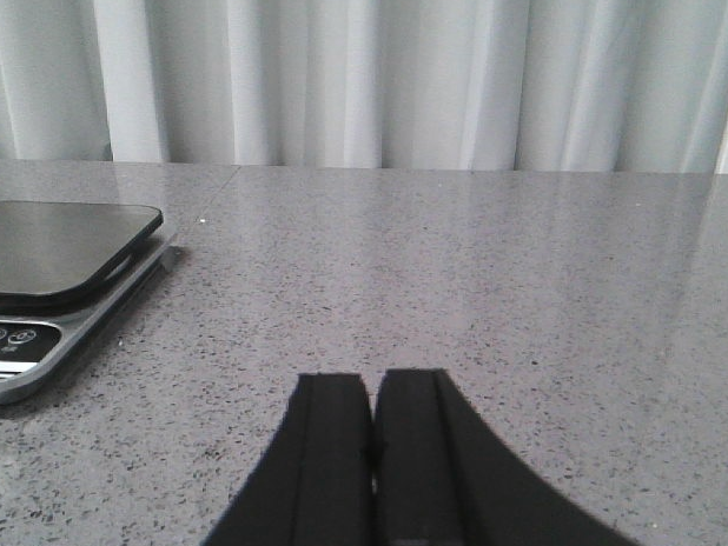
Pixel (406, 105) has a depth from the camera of 28 inches.
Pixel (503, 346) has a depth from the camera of 13 inches.
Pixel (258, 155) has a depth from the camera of 28 inches.
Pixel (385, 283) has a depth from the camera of 16 inches.
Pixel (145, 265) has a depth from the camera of 15 inches.
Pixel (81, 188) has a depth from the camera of 23 inches.
